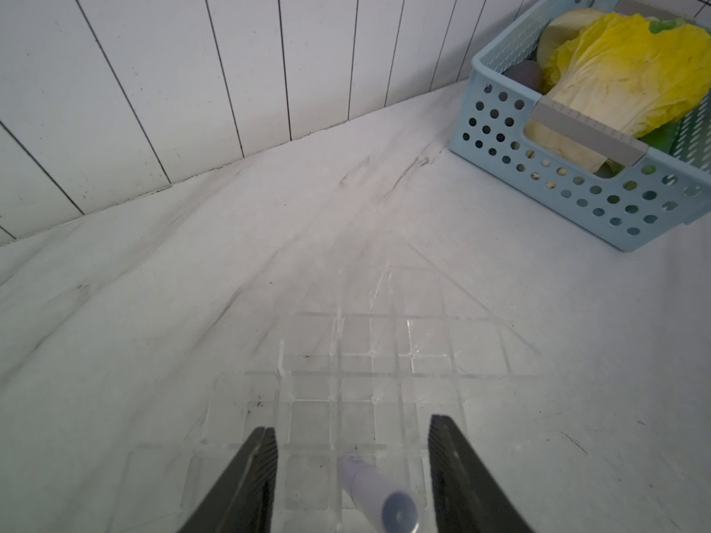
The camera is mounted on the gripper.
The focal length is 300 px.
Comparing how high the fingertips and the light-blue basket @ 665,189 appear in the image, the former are lower.
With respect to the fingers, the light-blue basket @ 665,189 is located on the right.
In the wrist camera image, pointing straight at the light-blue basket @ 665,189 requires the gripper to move up.
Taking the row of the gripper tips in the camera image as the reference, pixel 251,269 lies above it.
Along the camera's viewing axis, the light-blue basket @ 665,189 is 0.21 m out.
